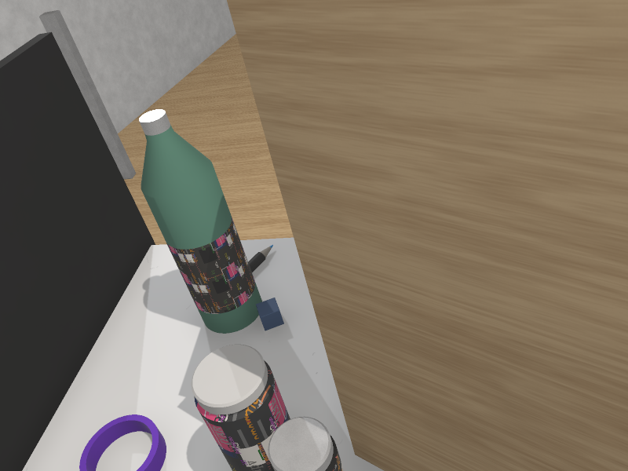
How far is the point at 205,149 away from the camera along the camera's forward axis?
2.781 m

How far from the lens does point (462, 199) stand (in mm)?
282

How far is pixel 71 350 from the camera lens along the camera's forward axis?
0.743 m

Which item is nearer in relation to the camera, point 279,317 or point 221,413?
point 221,413

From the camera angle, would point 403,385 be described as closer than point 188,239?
Yes

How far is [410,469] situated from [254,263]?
41.0cm

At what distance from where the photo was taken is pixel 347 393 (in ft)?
1.641

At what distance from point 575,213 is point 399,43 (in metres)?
0.111

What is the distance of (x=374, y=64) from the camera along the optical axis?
0.263 metres

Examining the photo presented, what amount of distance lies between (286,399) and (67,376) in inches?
12.12

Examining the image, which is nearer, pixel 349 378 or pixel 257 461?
pixel 349 378

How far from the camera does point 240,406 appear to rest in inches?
19.07

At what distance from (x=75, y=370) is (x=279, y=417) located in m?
0.366

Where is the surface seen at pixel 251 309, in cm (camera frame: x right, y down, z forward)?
(-8.6, 10.2, 75.4)

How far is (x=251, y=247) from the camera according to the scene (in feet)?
2.935

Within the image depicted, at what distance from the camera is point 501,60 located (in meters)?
0.225

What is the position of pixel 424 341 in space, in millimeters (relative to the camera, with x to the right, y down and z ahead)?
(76, 73, 379)
